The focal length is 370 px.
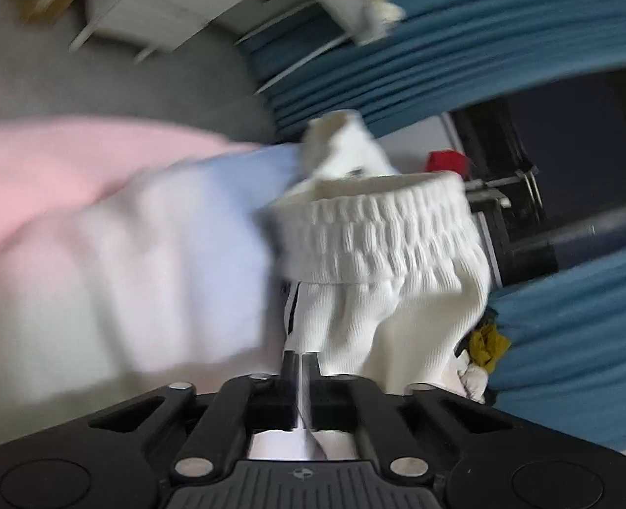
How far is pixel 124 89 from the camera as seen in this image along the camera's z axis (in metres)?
1.034

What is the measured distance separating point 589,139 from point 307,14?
1.789 meters

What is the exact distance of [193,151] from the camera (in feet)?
0.965

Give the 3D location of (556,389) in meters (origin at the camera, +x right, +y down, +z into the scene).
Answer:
(1.458, 0.772, 1.727)

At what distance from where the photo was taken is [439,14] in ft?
5.142

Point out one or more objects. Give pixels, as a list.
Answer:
- pastel bedspread [53,224]

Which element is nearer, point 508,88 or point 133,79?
point 133,79

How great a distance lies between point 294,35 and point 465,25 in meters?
0.943

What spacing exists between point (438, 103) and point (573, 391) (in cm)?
182.6

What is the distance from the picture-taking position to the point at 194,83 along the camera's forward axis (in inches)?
55.08

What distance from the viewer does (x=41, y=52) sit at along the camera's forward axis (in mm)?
737

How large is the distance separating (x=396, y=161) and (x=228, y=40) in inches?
46.00

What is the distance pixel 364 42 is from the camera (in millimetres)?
1609

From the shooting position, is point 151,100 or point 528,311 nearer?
point 151,100

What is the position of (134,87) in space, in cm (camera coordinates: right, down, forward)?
(-61.1, -58.8, 107.8)

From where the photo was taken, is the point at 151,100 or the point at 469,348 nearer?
the point at 151,100

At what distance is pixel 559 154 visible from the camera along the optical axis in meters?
1.758

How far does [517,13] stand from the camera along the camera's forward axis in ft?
4.819
